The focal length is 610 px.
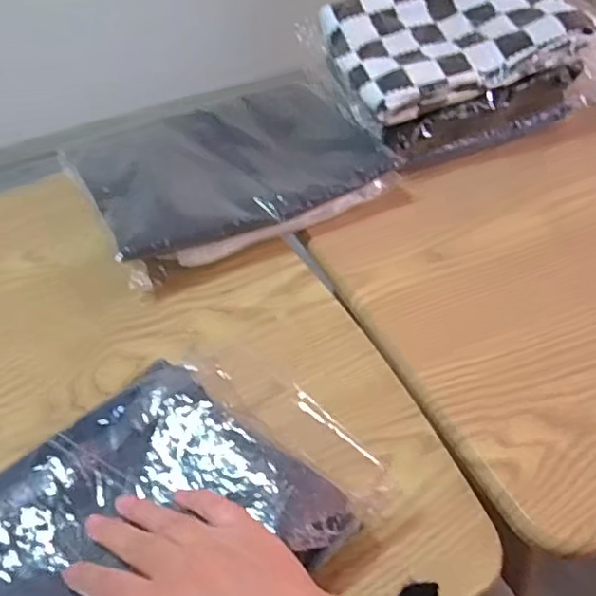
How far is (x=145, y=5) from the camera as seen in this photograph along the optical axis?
2.435 metres

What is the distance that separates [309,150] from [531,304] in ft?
0.876

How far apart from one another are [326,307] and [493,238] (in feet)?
0.630

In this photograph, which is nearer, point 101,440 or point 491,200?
point 101,440

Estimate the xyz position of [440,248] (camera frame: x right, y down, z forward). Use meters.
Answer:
(0.139, -0.049, 0.589)

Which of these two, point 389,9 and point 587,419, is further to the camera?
point 389,9

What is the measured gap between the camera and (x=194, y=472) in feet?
1.238

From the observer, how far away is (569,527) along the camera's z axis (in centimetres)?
38.7

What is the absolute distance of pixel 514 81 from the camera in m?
0.603

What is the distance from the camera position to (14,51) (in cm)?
237.5

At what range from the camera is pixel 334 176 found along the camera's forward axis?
58.8cm

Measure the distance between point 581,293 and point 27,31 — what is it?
2454 millimetres

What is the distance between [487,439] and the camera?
432 millimetres

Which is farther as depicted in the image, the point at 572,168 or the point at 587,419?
the point at 572,168

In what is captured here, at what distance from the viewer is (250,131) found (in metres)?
0.658

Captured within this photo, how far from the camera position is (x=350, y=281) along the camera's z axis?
0.558 meters

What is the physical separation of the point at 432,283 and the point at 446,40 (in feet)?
0.886

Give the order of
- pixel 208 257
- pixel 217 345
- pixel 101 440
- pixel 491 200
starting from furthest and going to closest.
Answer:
pixel 491 200
pixel 208 257
pixel 217 345
pixel 101 440

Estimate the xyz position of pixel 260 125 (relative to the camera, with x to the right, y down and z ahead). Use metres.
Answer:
(-0.040, -0.187, 0.664)

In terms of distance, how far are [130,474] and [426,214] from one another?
38.4 centimetres

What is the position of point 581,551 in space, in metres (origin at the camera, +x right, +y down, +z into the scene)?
(0.180, 0.161, 0.383)

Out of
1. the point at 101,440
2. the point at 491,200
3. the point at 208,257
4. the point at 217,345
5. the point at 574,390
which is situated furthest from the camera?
the point at 491,200

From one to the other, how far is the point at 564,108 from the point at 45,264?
0.589m
